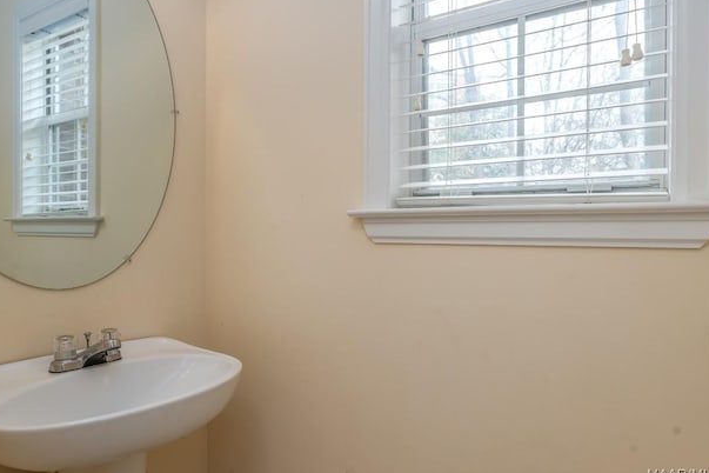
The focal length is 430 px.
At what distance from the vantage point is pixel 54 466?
0.77m

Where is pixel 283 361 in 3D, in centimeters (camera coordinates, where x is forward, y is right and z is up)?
(125, -21, -36)

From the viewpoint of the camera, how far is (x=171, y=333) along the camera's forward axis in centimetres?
134

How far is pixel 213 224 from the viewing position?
1430mm

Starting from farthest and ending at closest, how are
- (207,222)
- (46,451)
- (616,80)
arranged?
(207,222)
(616,80)
(46,451)

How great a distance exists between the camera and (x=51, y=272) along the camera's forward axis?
1.09m

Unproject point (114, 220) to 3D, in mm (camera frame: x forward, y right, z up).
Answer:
(1204, -672, 44)

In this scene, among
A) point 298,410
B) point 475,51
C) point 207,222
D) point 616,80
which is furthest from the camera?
point 207,222

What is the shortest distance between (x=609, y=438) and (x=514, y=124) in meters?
0.66

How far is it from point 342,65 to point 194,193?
0.64 meters

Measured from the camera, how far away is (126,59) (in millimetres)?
1239

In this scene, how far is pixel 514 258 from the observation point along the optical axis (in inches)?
35.9

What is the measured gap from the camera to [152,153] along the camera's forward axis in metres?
1.29

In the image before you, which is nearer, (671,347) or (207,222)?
(671,347)

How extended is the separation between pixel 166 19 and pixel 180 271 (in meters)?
0.77

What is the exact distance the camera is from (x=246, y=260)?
1.34 metres

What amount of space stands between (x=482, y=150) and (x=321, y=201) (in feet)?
1.42

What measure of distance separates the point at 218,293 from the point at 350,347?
21.3 inches

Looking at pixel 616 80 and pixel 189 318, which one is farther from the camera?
pixel 189 318

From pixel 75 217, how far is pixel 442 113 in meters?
0.99

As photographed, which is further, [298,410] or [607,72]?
[298,410]

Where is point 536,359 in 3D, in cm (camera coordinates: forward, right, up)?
(89, 37, -25)

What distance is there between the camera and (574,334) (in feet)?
2.81
